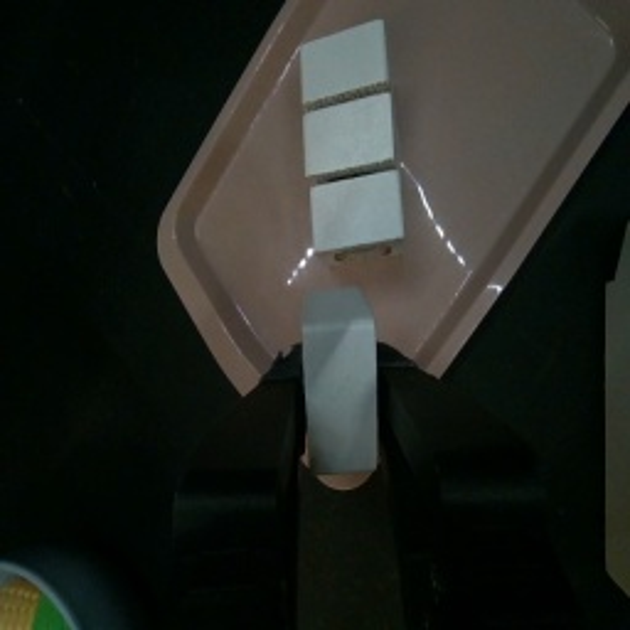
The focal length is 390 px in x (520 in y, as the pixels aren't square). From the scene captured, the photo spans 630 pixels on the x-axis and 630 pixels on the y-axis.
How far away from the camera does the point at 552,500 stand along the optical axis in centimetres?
16.7

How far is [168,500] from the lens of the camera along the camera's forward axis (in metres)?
0.213

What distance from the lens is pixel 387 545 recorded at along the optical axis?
0.600 feet

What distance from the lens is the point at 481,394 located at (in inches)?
6.93

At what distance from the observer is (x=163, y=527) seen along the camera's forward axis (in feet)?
0.701
